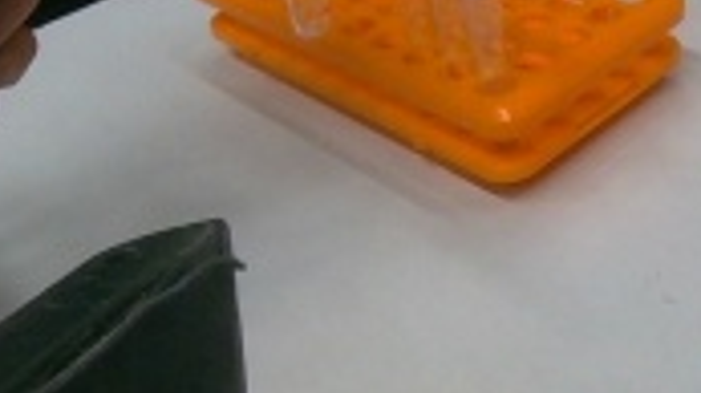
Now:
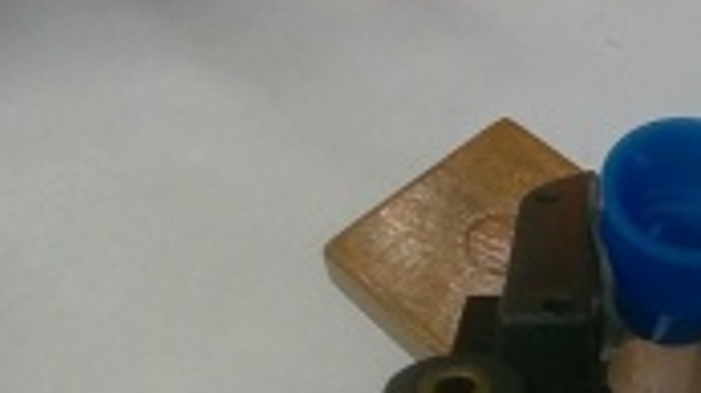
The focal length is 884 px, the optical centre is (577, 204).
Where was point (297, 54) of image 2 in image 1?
[407, 327]
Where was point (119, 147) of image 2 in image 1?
out of view
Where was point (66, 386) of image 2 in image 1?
out of view
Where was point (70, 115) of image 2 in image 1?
out of view
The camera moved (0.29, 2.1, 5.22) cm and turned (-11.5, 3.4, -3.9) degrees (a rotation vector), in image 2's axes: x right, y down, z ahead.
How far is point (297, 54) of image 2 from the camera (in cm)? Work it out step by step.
Match in image 1: (407, 327)
Lens distortion: small
With the camera's turn undone = (407, 327) rotated by (11.5, -3.4, 3.9) degrees = (351, 136)
Shift in y = 136 − 54 = 82 px
Pixels from centre = 136 − 204 = -68 px
Depth = (focal length × move down − pixels from centre × move ahead) ÷ shift = (884 × 2.1 − (-68) × 5.22) ÷ 82 = (1856.4 − (-354.96)) ÷ 82 = 2211.36 ÷ 82 = 27.0 cm
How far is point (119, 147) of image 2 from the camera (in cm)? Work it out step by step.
Match in image 1: out of view, so can't triangulate
Estimated depth ≈ 24.4 cm
